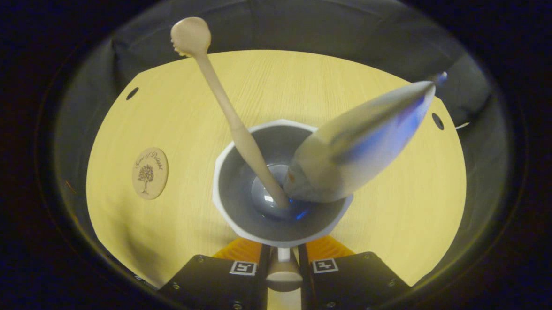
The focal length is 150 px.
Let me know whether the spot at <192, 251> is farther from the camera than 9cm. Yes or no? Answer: yes
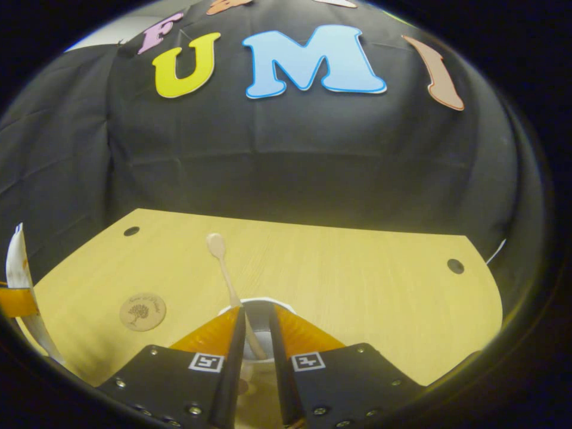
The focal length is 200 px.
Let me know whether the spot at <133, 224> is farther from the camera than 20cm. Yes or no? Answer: yes
